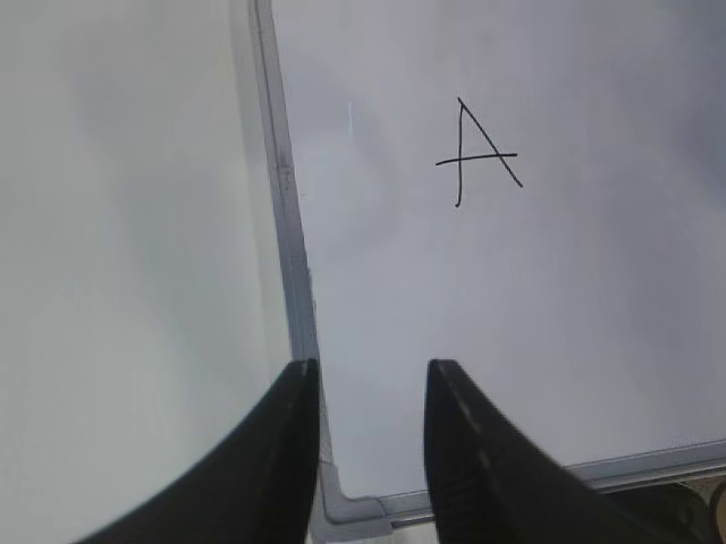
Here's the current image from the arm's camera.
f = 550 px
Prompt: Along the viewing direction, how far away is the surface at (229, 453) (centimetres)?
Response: 7.9 centimetres.

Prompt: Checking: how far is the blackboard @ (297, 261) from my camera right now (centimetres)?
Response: 37.4 centimetres.

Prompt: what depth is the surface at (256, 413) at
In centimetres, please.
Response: 9.2 centimetres.

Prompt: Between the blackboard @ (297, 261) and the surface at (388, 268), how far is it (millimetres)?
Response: 61 millimetres.

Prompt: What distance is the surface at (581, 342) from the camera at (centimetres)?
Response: 36.4 centimetres.

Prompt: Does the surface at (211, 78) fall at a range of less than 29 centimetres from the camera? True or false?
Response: False.

